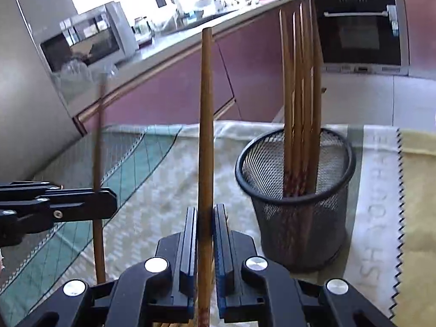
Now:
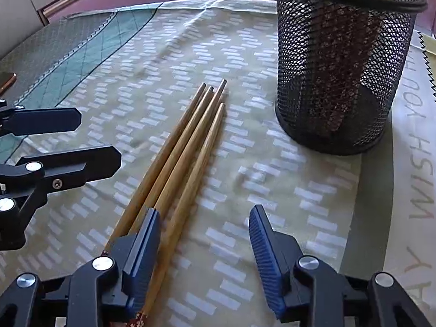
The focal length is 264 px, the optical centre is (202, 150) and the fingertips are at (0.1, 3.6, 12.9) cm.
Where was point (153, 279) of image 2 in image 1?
out of view
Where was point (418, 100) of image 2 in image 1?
[382, 210]
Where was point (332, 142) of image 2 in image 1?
[294, 267]
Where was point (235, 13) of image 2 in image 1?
[239, 141]
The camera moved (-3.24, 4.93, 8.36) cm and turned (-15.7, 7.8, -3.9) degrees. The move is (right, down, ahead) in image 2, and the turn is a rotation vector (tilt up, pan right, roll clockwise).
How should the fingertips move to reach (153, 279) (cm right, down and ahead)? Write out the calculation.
Match in image 1: out of view, so can't triangulate
Depth by eye: about 11.4 cm
Right of the camera: about -2.3 cm
Down from the camera: about 6.2 cm
From the fingertips = (right, down, depth) - fingertips = (-2.3, 6.2, 11.4) - (0.1, 3.6, 12.9) = (-2.4, 2.6, -1.5) cm
Between the fingers? no
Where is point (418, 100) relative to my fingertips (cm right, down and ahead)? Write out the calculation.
Match in image 1: (382, 210)
Lens distortion: too large to triangulate
Depth by eye: about 15.8 cm
Right of the camera: about 17.6 cm
Down from the camera: about -4.1 cm
From the fingertips = (right, down, depth) - fingertips = (17.6, -4.1, 15.8) - (0.1, 3.6, 12.9) = (17.5, -7.7, 2.9) cm
Between the fingers? no
